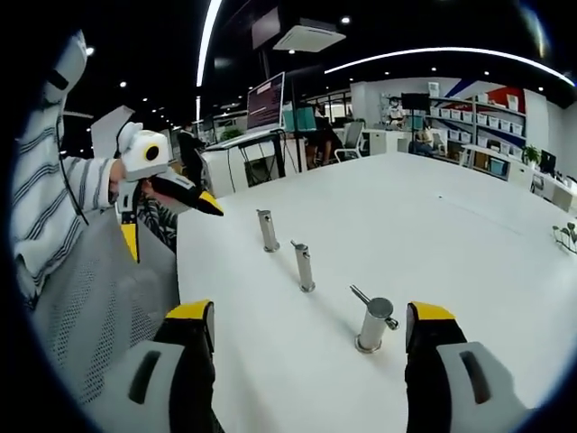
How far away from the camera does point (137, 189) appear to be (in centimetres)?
19.0

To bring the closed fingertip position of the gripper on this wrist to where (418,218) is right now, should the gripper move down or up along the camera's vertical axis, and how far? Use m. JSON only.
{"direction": "up", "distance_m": 0.066}

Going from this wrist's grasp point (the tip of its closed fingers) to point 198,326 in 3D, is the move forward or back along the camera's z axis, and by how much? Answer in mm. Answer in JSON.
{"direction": "back", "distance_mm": 24}

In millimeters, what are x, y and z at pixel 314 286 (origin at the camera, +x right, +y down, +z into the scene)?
(17, 80, 224)

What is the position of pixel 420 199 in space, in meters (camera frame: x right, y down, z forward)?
(0.296, -0.052, 0.401)

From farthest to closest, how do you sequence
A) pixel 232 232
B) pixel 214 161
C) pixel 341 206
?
pixel 214 161 > pixel 341 206 > pixel 232 232

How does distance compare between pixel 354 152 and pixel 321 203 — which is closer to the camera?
pixel 321 203

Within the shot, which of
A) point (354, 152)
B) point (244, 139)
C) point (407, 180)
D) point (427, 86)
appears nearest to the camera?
point (407, 180)

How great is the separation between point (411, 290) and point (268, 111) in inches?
31.05

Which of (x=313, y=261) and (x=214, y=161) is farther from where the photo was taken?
(x=214, y=161)

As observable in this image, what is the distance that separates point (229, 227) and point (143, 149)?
24.5 centimetres

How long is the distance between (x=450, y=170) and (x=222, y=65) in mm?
4301

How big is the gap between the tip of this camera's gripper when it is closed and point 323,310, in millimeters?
78

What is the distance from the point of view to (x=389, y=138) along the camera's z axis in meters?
3.058

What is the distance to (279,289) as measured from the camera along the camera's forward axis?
227 millimetres

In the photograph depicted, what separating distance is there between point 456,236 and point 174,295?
0.497 meters

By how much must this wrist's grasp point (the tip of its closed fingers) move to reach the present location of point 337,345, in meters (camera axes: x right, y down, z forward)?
(0.032, 0.056, 0.026)

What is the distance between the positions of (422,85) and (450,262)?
631.6cm

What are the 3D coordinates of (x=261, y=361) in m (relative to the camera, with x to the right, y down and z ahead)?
(-0.037, 0.133, 0.142)

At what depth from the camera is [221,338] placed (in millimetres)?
164

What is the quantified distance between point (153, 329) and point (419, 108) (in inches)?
174.65

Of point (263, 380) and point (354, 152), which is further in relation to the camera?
point (354, 152)

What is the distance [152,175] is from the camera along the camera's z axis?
0.743ft

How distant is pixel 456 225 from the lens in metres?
0.287

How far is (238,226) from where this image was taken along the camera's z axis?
38.7 cm

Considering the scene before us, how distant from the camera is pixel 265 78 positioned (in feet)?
2.349

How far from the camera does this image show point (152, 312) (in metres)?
0.181
